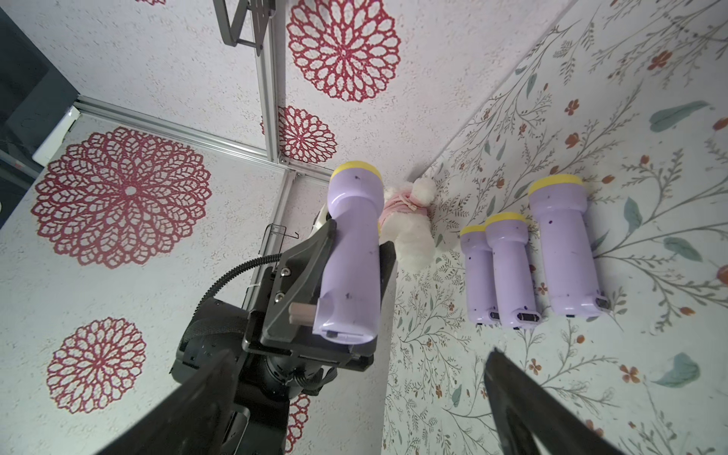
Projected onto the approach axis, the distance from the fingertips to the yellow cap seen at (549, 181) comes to 7.2 inches.
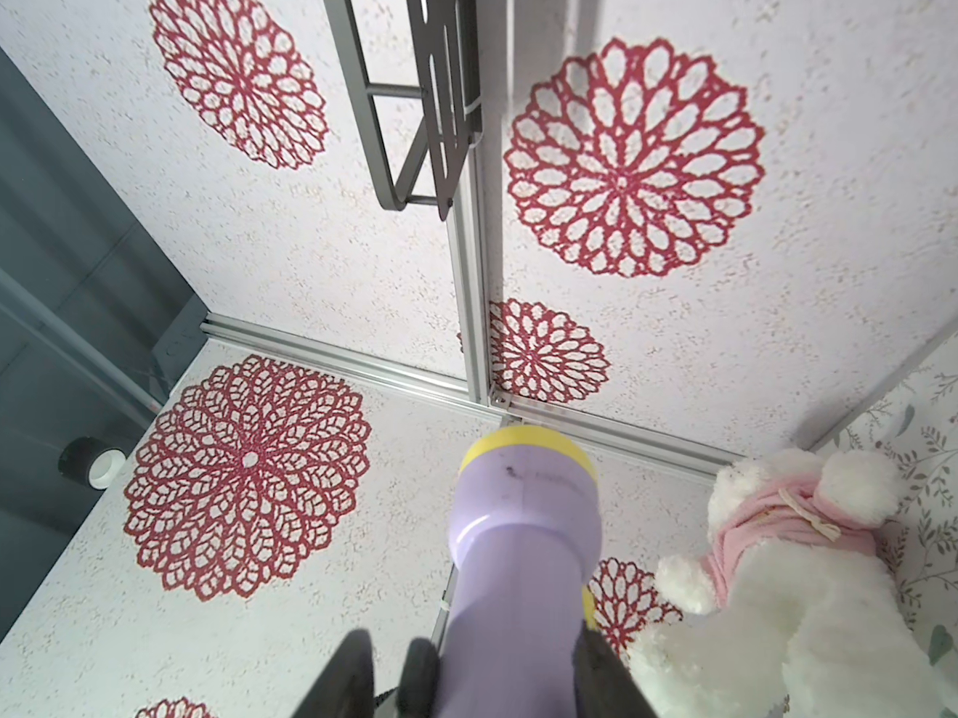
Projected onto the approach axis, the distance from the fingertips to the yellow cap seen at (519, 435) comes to 2.4 inches.
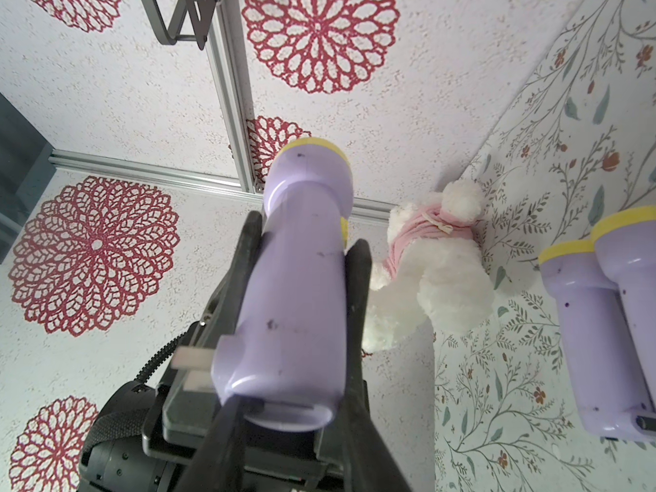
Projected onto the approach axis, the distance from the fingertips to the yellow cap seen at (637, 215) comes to 4.6 inches.
